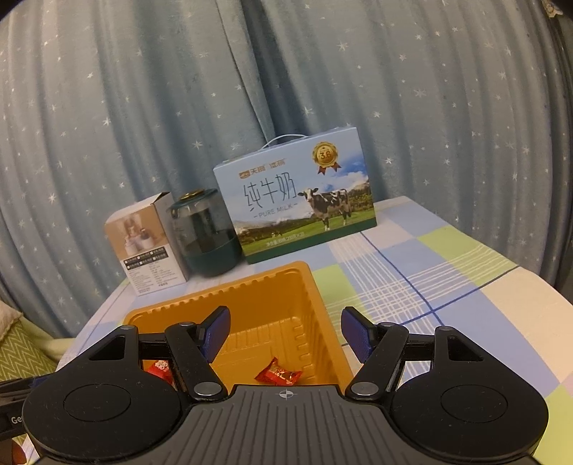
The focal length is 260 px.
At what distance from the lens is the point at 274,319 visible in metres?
0.35

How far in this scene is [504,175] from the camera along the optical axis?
72.2cm

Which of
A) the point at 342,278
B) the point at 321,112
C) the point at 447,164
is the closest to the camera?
the point at 342,278

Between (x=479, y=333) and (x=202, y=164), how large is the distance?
75.2cm

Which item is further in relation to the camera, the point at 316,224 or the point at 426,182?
the point at 426,182

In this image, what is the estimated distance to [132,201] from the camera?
0.68 meters

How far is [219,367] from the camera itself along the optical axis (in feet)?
0.99

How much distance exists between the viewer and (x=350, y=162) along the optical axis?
0.47 metres

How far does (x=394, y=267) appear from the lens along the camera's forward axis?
38.8cm

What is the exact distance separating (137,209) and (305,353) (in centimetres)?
42.5

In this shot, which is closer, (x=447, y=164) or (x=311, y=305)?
(x=311, y=305)

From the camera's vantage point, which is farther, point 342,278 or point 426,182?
point 426,182

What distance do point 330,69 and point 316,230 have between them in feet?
1.41

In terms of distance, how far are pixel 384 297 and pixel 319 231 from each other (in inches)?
8.65

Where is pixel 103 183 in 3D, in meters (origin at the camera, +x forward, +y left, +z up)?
(0.655, 0.549, 0.192)

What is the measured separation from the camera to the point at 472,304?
0.867 feet

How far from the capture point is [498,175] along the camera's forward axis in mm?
733

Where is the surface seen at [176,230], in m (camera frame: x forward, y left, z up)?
(0.491, 0.213, 0.033)

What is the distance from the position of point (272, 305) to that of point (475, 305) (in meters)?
0.26

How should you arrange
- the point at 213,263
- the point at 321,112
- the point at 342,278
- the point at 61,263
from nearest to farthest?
1. the point at 342,278
2. the point at 213,263
3. the point at 321,112
4. the point at 61,263

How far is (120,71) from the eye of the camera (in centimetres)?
51.3

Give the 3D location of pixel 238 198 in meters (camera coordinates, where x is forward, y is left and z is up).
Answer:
(0.487, 0.088, 0.090)

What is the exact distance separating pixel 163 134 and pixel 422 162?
73.3cm
